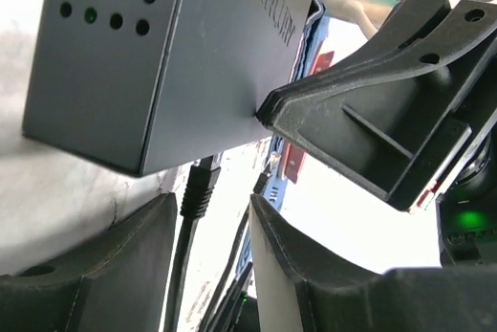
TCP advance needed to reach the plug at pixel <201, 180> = 5 mm.
